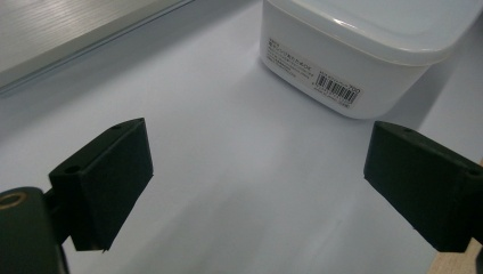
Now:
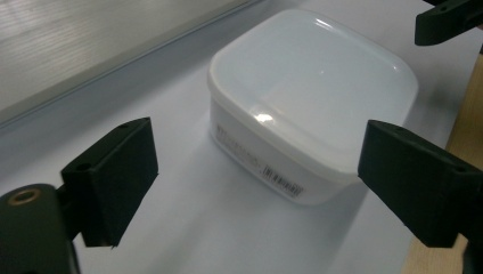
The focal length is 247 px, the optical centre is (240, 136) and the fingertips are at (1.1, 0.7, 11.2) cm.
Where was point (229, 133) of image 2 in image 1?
[282, 43]
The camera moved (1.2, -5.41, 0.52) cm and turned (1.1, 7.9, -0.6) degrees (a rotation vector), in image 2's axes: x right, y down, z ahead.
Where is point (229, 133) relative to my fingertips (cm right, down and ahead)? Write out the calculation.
Same point in image 1: (282, 43)
Lens distortion: small
Corrected for the turn = (282, 43) rotated by (-1.1, -7.9, 0.6) degrees = (248, 50)
Shift in y = 50 - 133 = -83 px
Pixels from centre = 50 - 136 = -86 px
Depth = (focal length * move down - pixels from centre * move ahead) / shift = (247 * (-5.41) - (-86) * 0.52) / (-83) = (-1336.27 - (-44.72)) / (-83) = -1291.55 / (-83) = 15.6 cm
Right of the camera = (x - centre x) * depth / focal length = (229 - 240) * 15.6 / 247 = -0.7 cm
Down from the camera = (y - centre y) * depth / focal length = (133 - 136) * 15.6 / 247 = -0.2 cm
From the fingertips = (right, down, depth) - fingertips = (-0.7, -0.2, 15.6) - (1.1, 0.7, 11.2) = (-1.8, -0.9, 4.4) cm
Would closing now pinch that exact spot? no
